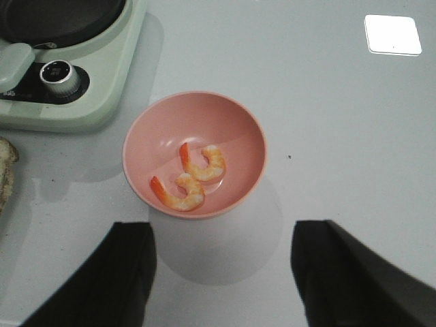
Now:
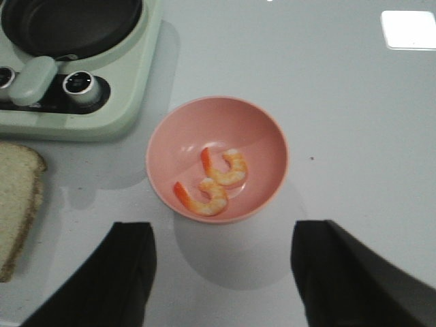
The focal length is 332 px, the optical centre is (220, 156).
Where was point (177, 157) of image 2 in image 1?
[155, 151]
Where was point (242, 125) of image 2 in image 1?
[222, 122]
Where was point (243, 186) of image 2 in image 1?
[220, 182]
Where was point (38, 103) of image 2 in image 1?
[12, 91]
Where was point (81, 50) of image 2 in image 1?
[60, 38]
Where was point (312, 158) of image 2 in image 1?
[290, 156]
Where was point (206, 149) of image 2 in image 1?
[185, 144]
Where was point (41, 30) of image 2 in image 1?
[20, 17]
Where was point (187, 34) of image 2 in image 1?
[171, 29]
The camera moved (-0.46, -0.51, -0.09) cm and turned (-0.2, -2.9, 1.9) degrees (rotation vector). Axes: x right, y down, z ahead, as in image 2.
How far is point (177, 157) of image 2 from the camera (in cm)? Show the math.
In image 1: (155, 151)
Lens distortion: small
Corrected for the turn = (155, 151) rotated by (0.2, 2.9, -1.9) degrees = (172, 152)
Disparity in x = 172 - 177 = -5 px, too small to triangulate
Depth ≈ 35.0 cm
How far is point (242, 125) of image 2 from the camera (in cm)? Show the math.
In image 1: (222, 122)
Lens distortion: small
Corrected for the turn = (222, 122) rotated by (0.2, 2.9, -1.9) degrees = (238, 120)
Disparity in y = 120 - 125 = -5 px, too small to triangulate
Depth ≈ 35.3 cm
